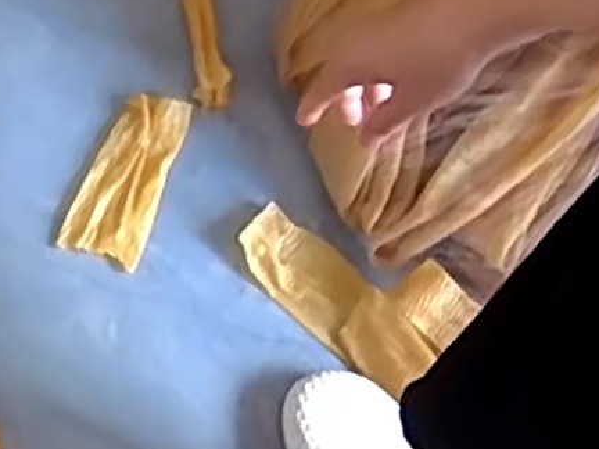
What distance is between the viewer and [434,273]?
772 millimetres

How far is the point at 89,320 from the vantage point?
0.746m

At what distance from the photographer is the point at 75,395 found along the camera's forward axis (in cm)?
72.5

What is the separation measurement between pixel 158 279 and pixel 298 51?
9.11 inches

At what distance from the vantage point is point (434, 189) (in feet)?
2.503

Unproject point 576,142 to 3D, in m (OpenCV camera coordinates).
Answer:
(0.192, -0.060, 0.734)

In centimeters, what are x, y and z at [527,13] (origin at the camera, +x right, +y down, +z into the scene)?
(9.7, -9.3, 44.5)

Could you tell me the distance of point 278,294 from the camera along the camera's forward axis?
0.789 m

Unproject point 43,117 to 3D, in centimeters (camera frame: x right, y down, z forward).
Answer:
(-22.0, -9.2, 80.7)

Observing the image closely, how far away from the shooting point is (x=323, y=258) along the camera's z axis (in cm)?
80.4

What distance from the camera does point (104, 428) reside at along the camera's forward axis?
0.718 m

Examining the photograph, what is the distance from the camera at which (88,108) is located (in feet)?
2.701

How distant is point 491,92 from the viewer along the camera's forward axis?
71.4 cm

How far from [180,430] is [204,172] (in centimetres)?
22.2

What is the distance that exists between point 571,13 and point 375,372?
0.392 meters

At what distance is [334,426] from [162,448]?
0.126 meters
